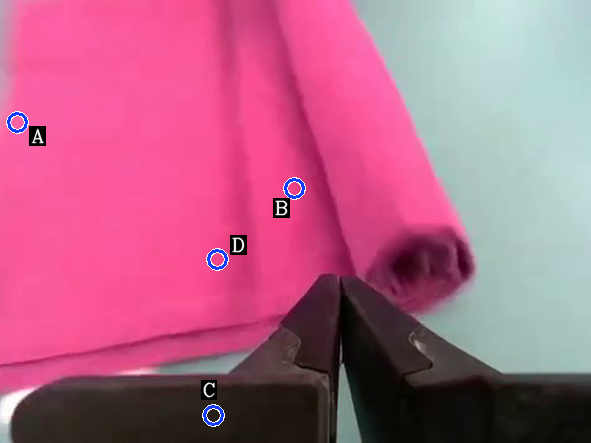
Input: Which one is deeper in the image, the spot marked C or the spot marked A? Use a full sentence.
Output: When the spot marked A and the spot marked C are compared by camera distance, the farther is the spot marked A.
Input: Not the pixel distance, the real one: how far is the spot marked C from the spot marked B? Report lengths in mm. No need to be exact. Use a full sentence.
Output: From the spot marked C to the spot marked B it is 162 mm.
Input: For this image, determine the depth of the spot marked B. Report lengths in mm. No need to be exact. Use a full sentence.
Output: The spot marked B has a depth from the camera of 194 mm.
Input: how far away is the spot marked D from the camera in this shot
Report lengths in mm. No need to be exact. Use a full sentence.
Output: The estimated depth of the spot marked D from the camera is 177 mm.
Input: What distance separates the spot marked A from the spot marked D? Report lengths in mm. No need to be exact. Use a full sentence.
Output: distance from the spot marked A to the spot marked D is roughly 141 mm
